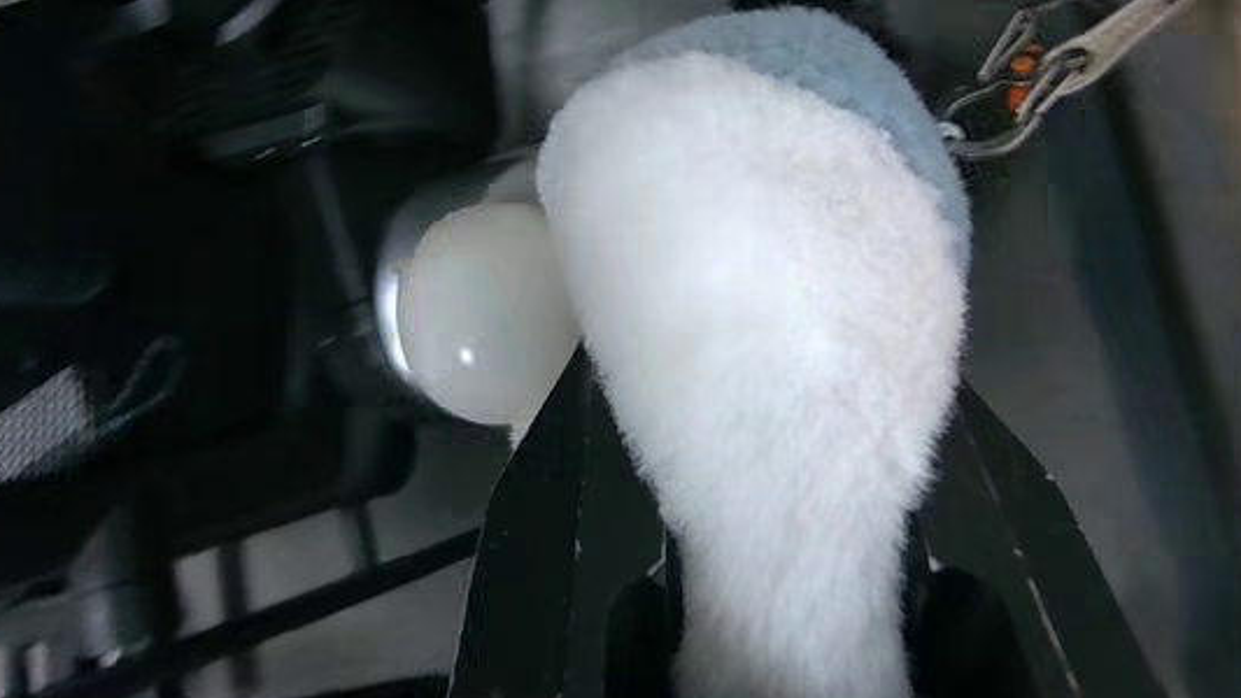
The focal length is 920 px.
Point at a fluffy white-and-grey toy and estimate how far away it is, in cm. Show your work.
Position in the image: (755, 196)
Opposite edges: (625, 437), (957, 354)
Size in the image = sqrt((957 - 625)^2 + (437 - 354)^2) = 342 px
Real size: about 2.6 cm
Depth = focal length * real size / size in the image = 920 * 2.6 / 342 = 7.0 cm
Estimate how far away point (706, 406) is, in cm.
6.5
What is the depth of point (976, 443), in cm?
6.9
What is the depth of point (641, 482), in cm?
6.6
